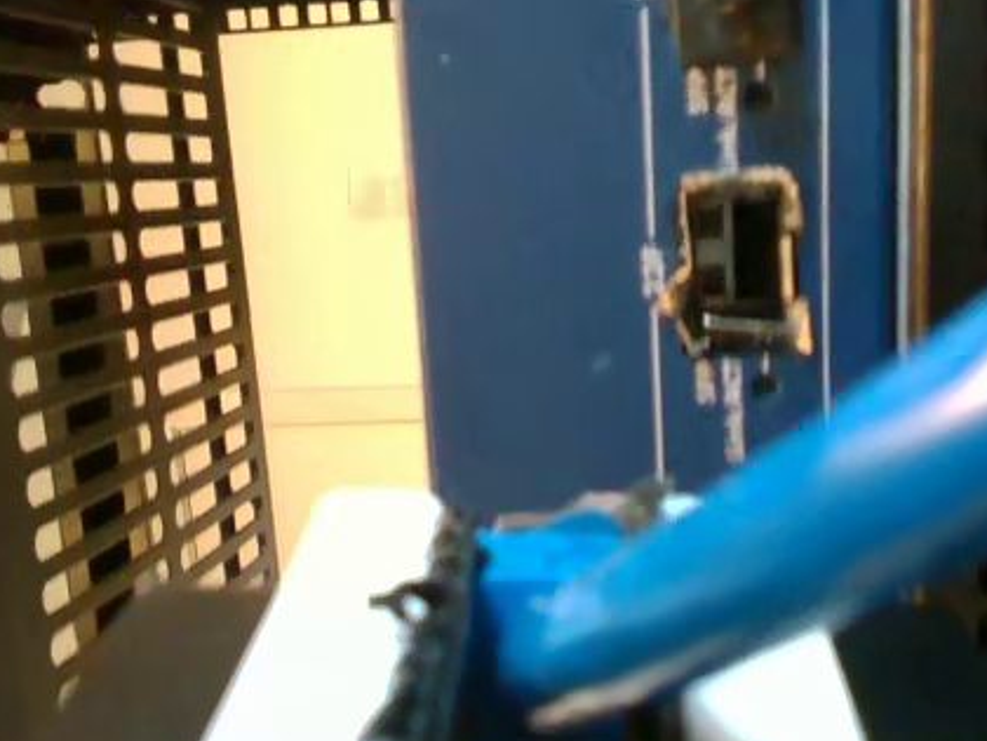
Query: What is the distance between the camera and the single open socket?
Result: ~125 millimetres.
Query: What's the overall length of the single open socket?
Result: ~16 millimetres.
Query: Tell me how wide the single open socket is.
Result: ~10 millimetres.
